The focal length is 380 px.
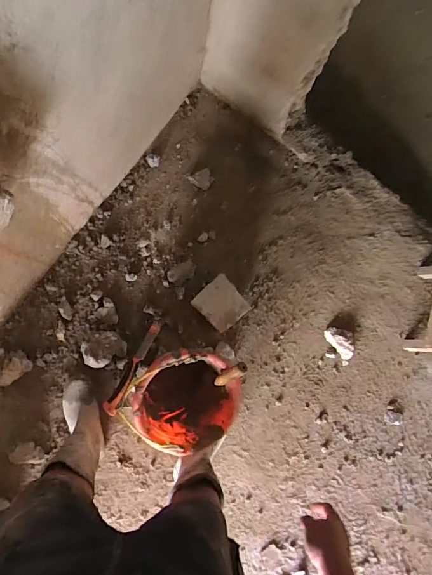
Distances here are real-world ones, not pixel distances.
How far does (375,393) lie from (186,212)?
2.922 feet

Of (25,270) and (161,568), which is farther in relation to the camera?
(25,270)

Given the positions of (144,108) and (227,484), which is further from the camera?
(227,484)

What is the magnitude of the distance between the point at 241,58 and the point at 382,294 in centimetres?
89.3

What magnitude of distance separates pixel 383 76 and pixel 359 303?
1.171 m

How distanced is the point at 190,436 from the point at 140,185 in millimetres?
790

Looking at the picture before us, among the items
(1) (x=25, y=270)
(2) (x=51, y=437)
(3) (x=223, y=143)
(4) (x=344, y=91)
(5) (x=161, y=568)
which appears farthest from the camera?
(4) (x=344, y=91)

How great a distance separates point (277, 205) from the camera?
129.7 centimetres

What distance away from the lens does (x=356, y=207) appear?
1.352m

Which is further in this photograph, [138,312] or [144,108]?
[138,312]

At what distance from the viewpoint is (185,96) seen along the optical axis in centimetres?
122.8

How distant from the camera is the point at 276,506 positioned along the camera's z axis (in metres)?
1.210

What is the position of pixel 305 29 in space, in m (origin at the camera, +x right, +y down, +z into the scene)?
(0.209, -0.603, 0.880)

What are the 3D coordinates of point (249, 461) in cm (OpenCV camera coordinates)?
(10.9, 55.8, 120.5)

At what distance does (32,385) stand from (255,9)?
120.1 cm

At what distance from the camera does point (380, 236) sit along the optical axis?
1373 mm

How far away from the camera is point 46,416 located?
113.6 cm

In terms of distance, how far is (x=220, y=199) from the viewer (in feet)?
4.149

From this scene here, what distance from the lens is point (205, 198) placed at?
4.131ft

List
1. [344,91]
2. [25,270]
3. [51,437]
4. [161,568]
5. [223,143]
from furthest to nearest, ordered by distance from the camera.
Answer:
[344,91], [223,143], [51,437], [25,270], [161,568]

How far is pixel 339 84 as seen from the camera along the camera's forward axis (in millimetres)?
2005

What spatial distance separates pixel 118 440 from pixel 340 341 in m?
0.781

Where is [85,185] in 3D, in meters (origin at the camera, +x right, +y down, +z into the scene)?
(-0.350, -0.275, 1.011)
